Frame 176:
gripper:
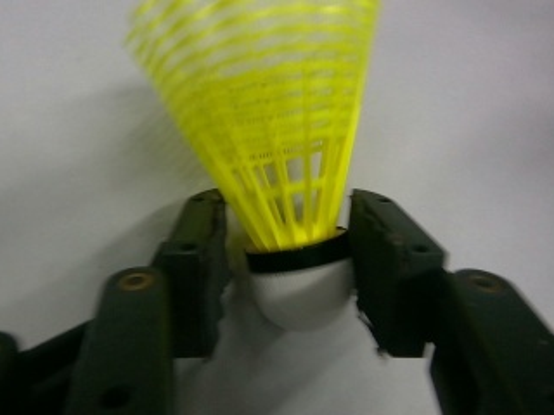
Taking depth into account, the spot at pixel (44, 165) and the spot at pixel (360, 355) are 10.7 centimetres apart.
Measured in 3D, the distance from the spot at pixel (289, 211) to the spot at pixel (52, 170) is 7.2 centimetres.
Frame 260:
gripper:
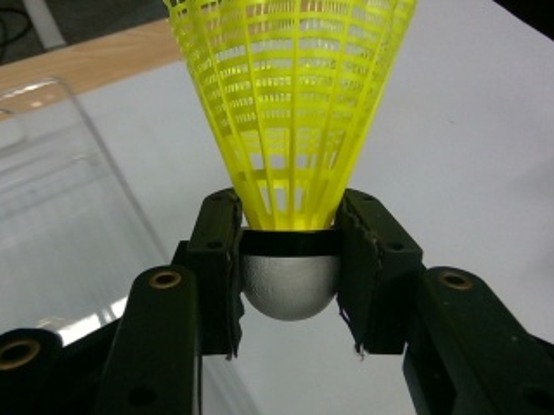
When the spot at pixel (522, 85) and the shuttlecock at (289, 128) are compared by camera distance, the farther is the spot at pixel (522, 85).
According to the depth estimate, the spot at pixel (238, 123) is 7.5 centimetres from the camera.
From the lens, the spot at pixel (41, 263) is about 24.7 centimetres away.
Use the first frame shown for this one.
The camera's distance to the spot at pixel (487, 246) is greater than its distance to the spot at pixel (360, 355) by 2.3 centimetres.
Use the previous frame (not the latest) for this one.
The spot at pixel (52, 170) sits 10.4 centimetres from the camera.
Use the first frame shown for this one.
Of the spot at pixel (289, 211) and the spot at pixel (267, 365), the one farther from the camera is the spot at pixel (267, 365).
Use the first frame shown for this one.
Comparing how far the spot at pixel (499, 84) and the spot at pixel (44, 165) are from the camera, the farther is the spot at pixel (499, 84).
